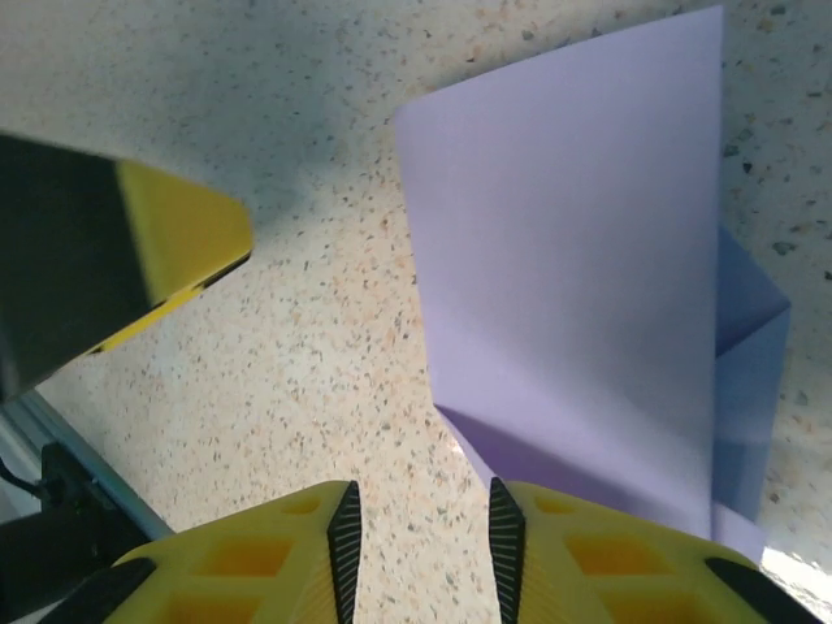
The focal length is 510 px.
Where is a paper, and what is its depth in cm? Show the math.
Pixel: (562, 169)
Endpoints: (428, 342), (755, 268)
Size in pixels = sqrt((755 - 428)^2 + (342 - 268)^2) = 335 px
Physical size ≈ 10.1 cm
Depth = focal length * physical size / size in pixels = 510 * 10.1 / 335 = 15.4 cm
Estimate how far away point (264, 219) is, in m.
0.236
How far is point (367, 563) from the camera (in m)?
0.212
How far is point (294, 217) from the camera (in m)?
0.223
